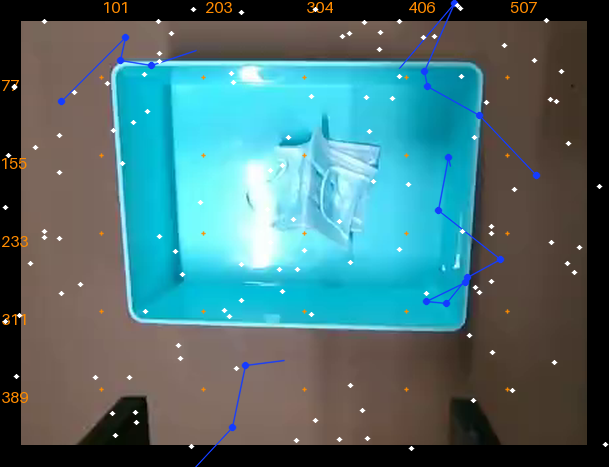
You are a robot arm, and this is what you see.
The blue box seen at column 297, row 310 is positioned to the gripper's left.
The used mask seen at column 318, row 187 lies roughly 41 cm from the fingertips.
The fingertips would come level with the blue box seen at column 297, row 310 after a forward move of 36 cm.
